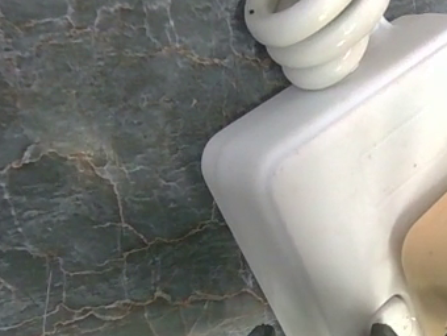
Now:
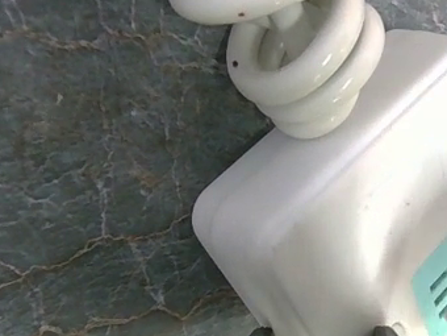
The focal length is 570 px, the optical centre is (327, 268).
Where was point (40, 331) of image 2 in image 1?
[154, 295]
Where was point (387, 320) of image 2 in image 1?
moved
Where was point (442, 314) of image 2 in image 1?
out of view
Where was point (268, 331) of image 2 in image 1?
on the gripper
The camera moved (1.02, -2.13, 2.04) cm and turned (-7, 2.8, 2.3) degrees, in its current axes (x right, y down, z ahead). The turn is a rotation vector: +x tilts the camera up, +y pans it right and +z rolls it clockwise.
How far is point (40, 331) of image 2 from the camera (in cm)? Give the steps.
Match in image 1: (154, 295)
Lens distortion: small
With the camera's turn undone = (154, 295) rotated by (7, -2.8, -2.3) degrees = (123, 233)
Disparity in y = 233 - 331 = -98 px
Pixels from centre = 233 - 268 = -35 px
Depth = (focal length · move down - pixels from centre · move ahead) / disparity = (570 · (-2.13) - (-35) · 2.04) / (-98) = (-1214.1 - (-71.4)) / (-98) = -1142.7 / (-98) = 11.7 cm
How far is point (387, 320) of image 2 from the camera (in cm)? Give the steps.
Match in image 1: it moved, so can't triangulate
Depth by eye ≈ 14.6 cm
